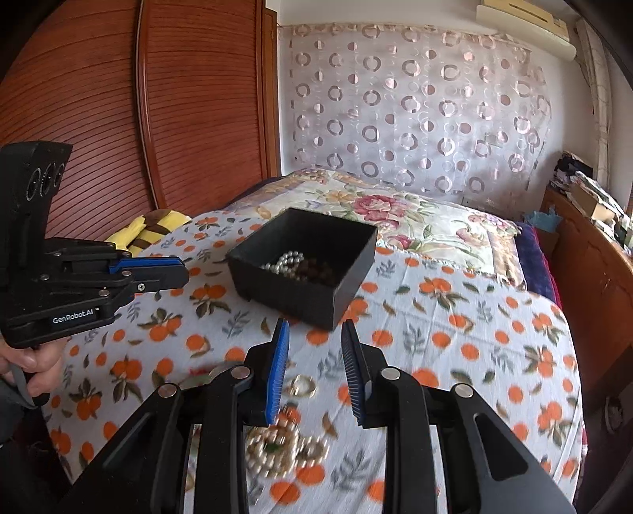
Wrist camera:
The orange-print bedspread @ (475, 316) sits 232 mm from the camera.
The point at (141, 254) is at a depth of 350 mm.
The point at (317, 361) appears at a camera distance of 205 mm.
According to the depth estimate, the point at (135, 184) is 691 mm from the camera.
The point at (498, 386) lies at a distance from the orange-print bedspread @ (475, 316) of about 91 mm.
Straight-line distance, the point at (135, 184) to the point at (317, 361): 922 mm.
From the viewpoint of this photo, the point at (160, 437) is 48 mm away.
